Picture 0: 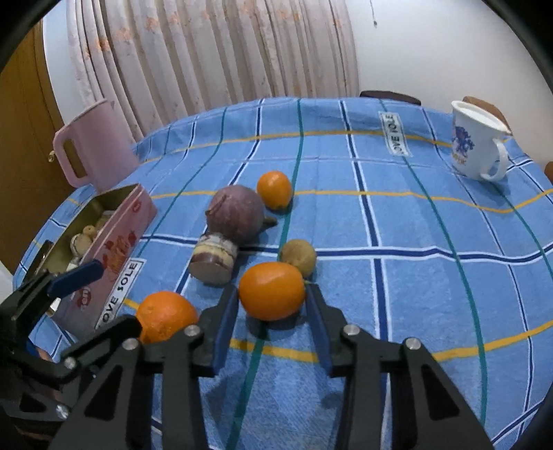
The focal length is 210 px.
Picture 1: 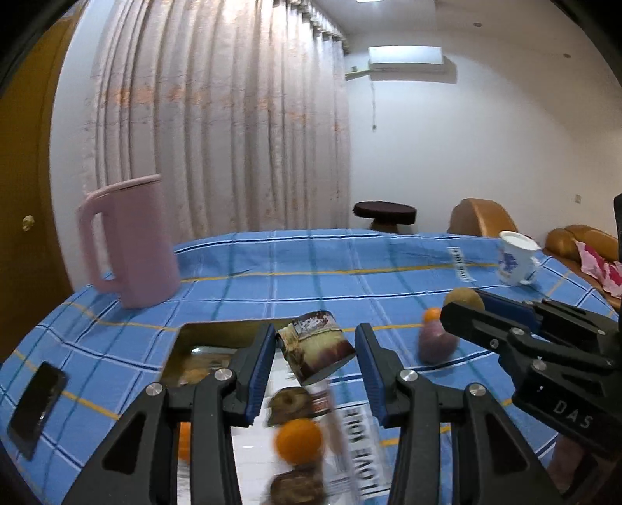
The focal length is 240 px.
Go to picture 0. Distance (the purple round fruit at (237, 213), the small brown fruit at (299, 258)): 6 cm
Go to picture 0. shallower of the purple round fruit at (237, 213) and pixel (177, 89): the purple round fruit at (237, 213)
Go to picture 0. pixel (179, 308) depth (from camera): 12 cm
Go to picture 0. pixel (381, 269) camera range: 14 cm
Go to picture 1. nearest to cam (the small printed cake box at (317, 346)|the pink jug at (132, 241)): the small printed cake box
